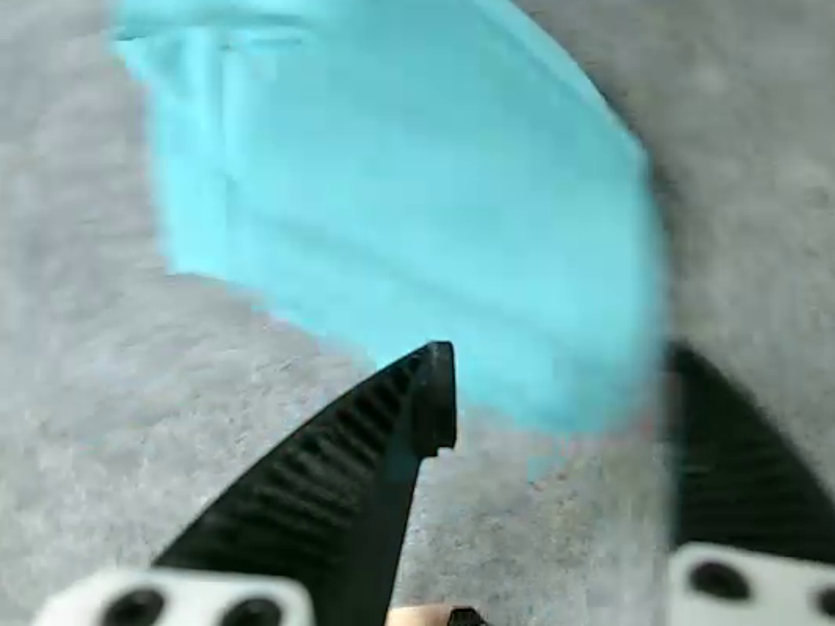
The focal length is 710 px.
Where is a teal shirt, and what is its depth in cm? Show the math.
Location: (394, 193)
Endpoints: (113, 5), (665, 261)
Size in the image = √((665 - 113)² + (261 - 5)²) = 608 px
Physical size ≈ 19.5 cm
Distance from the camera = focal length × physical size / size in the image = 710 × 19.5 / 608 = 22.8 cm
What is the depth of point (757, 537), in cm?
8.3
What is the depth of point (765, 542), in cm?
8.2
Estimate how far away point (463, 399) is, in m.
0.25
